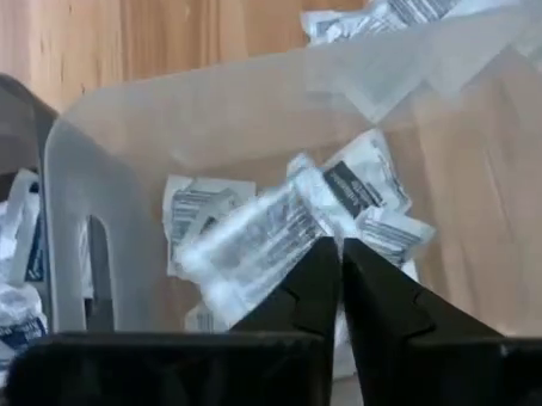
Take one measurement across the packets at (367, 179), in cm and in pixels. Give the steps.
True size ≈ 3.7 cm
Opposite edges: (334, 193), (395, 168)
Size in the image = √((395 - 334)² + (193 - 168)²) = 66 px
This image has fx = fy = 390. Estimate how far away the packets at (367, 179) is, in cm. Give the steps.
Distance from the camera = focal length · true size / size in the image = 390 · 3.7 / 66 = 21.9 cm
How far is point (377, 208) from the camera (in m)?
0.211
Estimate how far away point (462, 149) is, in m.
0.234
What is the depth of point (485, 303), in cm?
21.4
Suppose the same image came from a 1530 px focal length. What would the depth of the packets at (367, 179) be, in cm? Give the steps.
Distance from the camera = focal length · true size / size in the image = 1530 · 3.7 / 66 = 85.8 cm
